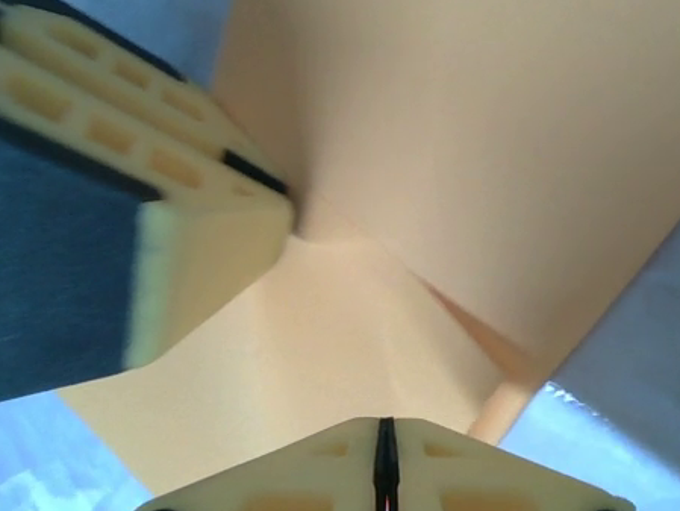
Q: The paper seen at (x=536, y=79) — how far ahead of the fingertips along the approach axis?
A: 26 millimeters from the fingertips.
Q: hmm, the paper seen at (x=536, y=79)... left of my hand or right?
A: Going by the photo, right.
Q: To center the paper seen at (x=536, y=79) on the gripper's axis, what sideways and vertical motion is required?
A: Go 24 millimeters to the right and 52 millimeters up.
